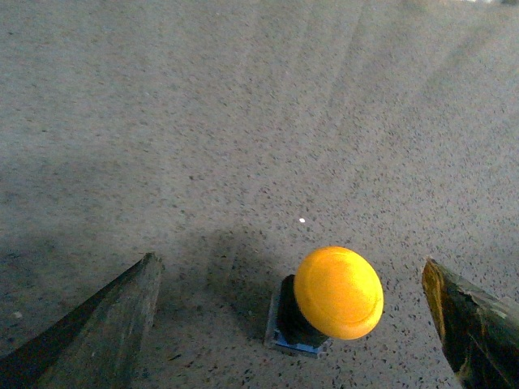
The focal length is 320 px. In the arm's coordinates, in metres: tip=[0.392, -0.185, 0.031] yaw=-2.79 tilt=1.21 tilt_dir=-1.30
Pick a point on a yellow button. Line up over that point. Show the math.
Yellow button: at (338, 292)
Going straight down, the gripper lands at: (233, 347)
Offset right in the image ≈ 0.029 m
Offset up in the image ≈ 0.004 m
Image right, in the arm's axes = (cos(yaw), sin(yaw)) = (cos(-2.79), sin(-2.79)) = (-0.939, -0.344)
Image up, in the arm's axes = (-sin(yaw), cos(yaw)) = (0.344, -0.939)
Move = offset right · image right + offset up · image up = 0.029 · (-0.939, -0.344) + 0.004 · (0.344, -0.939) = (-0.026, -0.014) m
New position = tip + move = (0.392, -0.185) + (-0.026, -0.014) = (0.366, -0.199) m
Distance to move = √((-0.026)² + (-0.014)²) = 0.030 m
Already lined up (within 0.02 m)? 0.030 ≥ 0.02, so no
